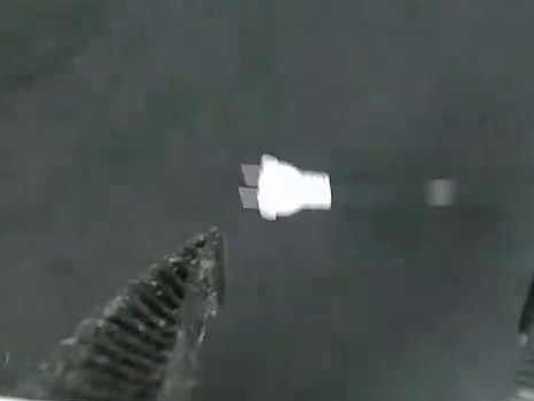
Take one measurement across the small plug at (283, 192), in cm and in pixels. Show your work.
Physical span ≈ 3.1 cm
Edge pixels: (275, 220), (292, 166)
Apparent span = sqrt((292 - 275)^2 + (220 - 166)^2) = 57 px
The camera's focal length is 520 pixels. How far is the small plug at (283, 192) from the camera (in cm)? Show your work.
Distance from the camera = focal length * physical span / apparent span = 520 * 3.1 / 57 = 28.3 cm
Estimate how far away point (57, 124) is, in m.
0.242
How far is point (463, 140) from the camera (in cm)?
30.6
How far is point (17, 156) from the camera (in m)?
0.241
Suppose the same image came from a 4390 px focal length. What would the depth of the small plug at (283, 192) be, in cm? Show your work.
Distance from the camera = focal length * physical span / apparent span = 4390 * 3.1 / 57 = 238.8 cm
